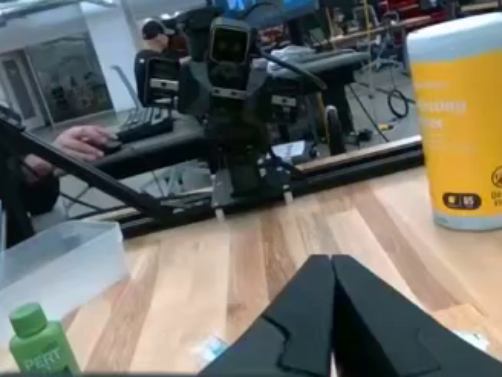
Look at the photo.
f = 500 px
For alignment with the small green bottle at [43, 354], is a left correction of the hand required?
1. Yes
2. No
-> 1
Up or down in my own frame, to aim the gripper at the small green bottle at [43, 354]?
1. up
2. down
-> 2
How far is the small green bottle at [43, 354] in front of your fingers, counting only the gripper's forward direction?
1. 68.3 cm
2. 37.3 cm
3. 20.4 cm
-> 3
